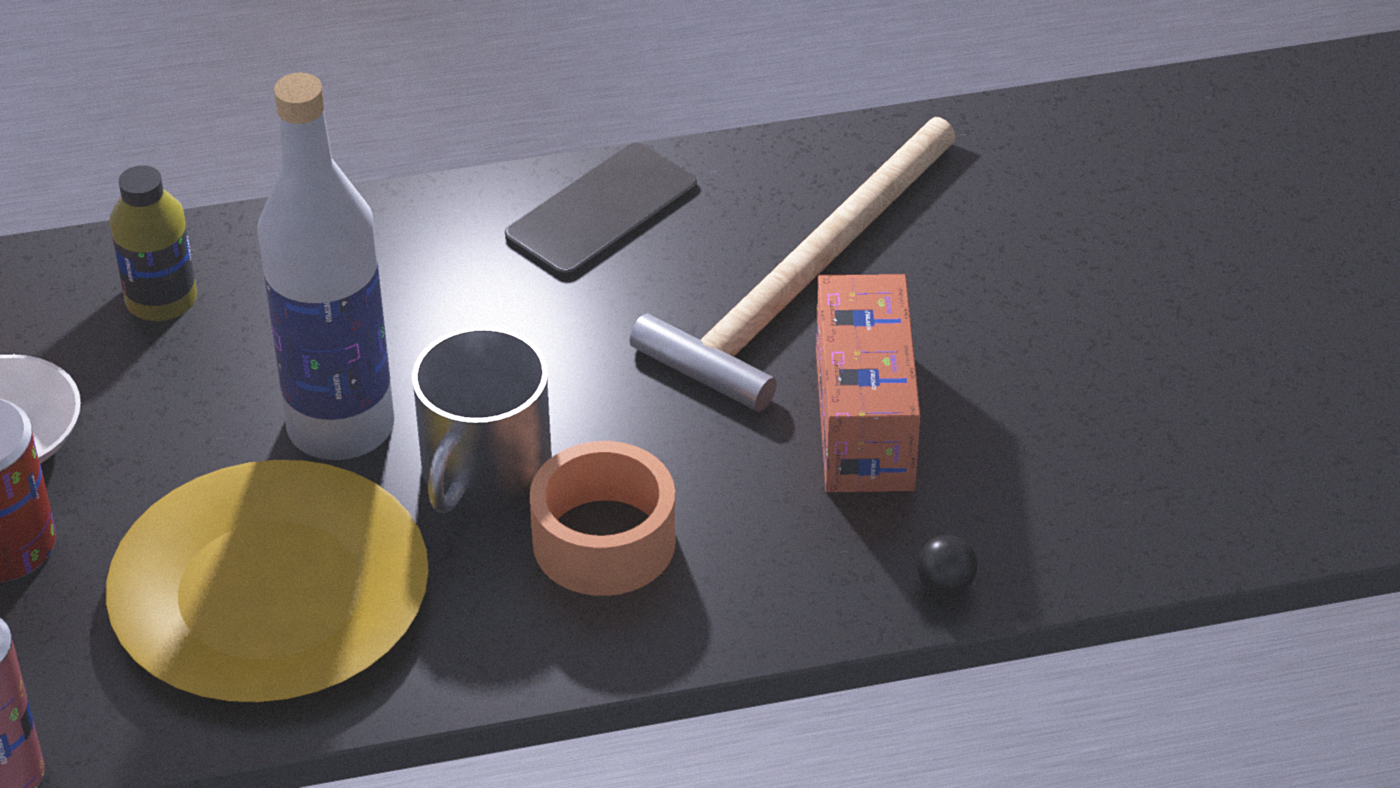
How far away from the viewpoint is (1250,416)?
2.081 metres

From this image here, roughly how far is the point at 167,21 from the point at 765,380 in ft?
6.174

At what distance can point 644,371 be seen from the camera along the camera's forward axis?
2.114 m

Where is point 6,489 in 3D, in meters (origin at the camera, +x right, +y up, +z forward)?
(-0.449, -0.062, 1.916)

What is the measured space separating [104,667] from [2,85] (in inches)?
74.13

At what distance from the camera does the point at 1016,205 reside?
2.238 meters

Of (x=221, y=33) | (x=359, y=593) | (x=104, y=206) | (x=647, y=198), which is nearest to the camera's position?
(x=359, y=593)

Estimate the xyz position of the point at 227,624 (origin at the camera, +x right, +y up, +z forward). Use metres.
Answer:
(-0.310, -0.151, 1.944)

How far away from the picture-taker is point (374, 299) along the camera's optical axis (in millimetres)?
1978

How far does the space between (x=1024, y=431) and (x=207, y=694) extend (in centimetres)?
59.5

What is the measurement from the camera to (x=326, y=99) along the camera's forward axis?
3.637 metres

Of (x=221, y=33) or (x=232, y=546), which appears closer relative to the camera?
(x=232, y=546)

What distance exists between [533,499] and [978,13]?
6.338ft

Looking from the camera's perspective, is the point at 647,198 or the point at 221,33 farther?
the point at 221,33

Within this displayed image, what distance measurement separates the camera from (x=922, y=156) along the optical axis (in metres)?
2.245

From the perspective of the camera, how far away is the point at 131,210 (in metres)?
2.091

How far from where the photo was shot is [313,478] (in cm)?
202.2
